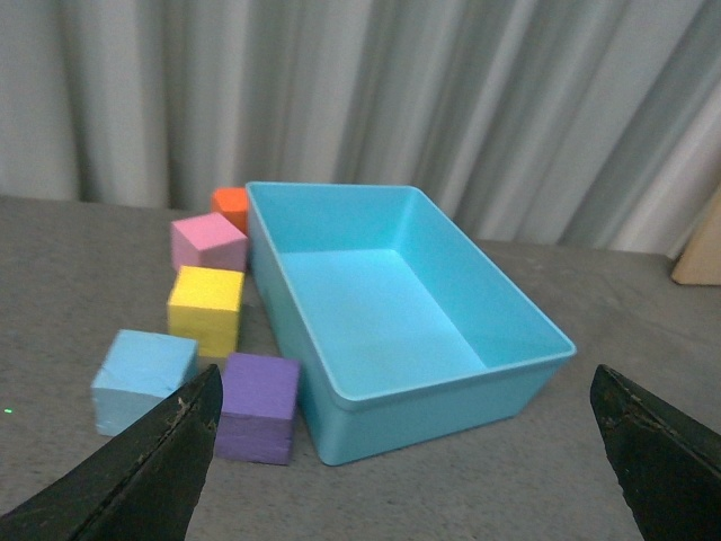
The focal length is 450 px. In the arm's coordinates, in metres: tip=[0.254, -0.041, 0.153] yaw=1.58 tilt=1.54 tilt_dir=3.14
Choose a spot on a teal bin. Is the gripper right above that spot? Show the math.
Teal bin: at (451, 400)
Where the gripper would land: below the picture
Offset right in the picture ≈ 0.104 m
Offset up in the picture ≈ 0.181 m
Picture right, in the arm's axes = (cos(yaw), sin(yaw)) = (cos(1.58), sin(1.58)) = (-0.009, 1.000)
Picture up, in the arm's axes = (-sin(yaw), cos(yaw)) = (-1.000, -0.009)
Move = offset right × picture right + offset up × picture up = 0.104 × (-0.009, 1.000) + 0.181 × (-1.000, -0.009) = (-0.182, 0.102) m
New position = tip + move = (0.254, -0.041) + (-0.182, 0.102) = (0.072, 0.061) m
Distance to move = √((-0.182)² + 0.102²) = 0.209 m
Lined up (within 0.02 m)? 0.209 ≥ 0.02, so no
